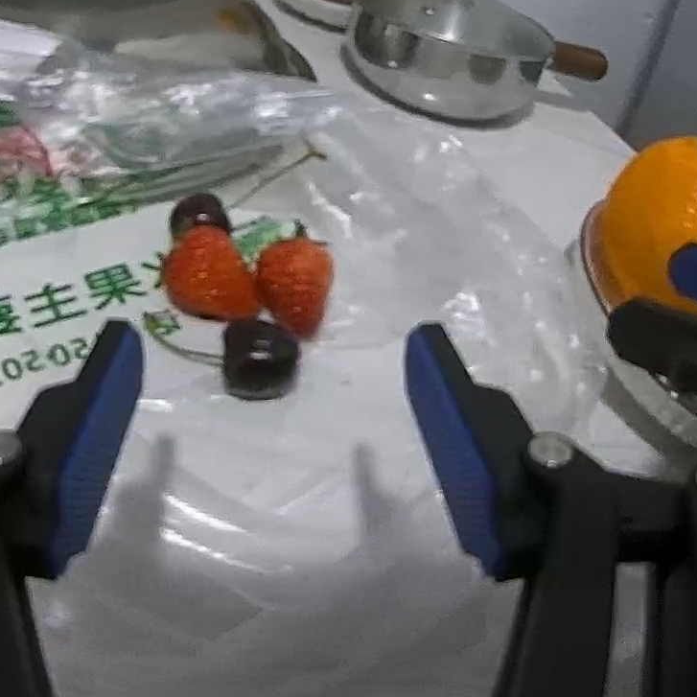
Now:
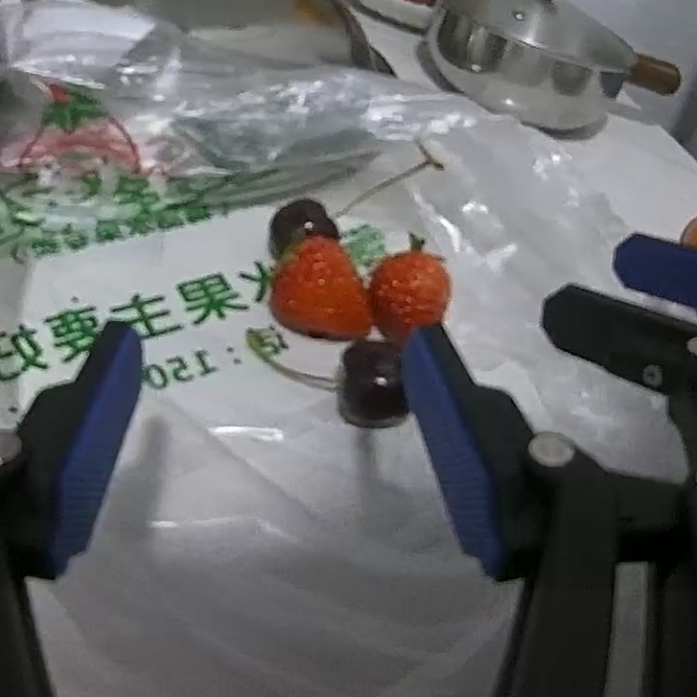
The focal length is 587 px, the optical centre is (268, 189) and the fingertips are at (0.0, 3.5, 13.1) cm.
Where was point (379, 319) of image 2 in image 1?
[266, 301]
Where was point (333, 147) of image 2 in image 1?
[224, 144]
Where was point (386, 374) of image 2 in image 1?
[264, 349]
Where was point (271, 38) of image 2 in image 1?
[190, 46]
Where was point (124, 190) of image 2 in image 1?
[38, 191]
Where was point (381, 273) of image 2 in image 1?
[263, 258]
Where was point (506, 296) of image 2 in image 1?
[399, 279]
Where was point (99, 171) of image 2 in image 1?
[17, 175]
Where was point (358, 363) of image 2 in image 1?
[238, 340]
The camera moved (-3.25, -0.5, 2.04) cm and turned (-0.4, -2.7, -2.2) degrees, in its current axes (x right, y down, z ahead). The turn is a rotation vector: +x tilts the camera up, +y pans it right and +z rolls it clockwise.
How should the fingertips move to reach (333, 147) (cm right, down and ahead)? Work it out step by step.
Same point in image 1: (224, 144)
Lens distortion: small
Corrected for the turn = (224, 144) rotated by (0.4, 2.7, 2.2) degrees = (254, 139)
Disparity in x = 254 - 333 = -79 px
Pixels from centre = 254 - 268 = -14 px
Depth = (focal length * move right - pixels from centre * move ahead) / disparity = (587 * (-3.25) - (-14) * 2.04) / (-79) = (-1907.75 - (-28.56)) / (-79) = -1879.19 / (-79) = 23.8 cm
Right of the camera = (x - centre x) * depth / focal length = (333 - 268) * 23.8 / 587 = 2.6 cm
Down from the camera = (y - centre y) * depth / focal length = (147 - 189) * 23.8 / 587 = -1.7 cm
From the fingertips = (right, down, depth) - fingertips = (2.6, -1.7, 23.8) - (0.0, 3.5, 13.1) = (2.6, -5.2, 10.7) cm
Would the fingertips close on that exact spot? no
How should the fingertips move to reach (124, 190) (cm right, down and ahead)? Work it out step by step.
Same point in image 1: (38, 191)
Lens distortion: too large to triangulate
Depth by eye ≈ 23.8 cm
Right of the camera ≈ -6.0 cm
Down from the camera ≈ 0.0 cm
From the fingertips = (right, down, depth) - fingertips = (-6.0, 0.0, 23.8) - (0.0, 3.5, 13.1) = (-6.0, -3.5, 10.7) cm
Would the fingertips close on that exact spot? no
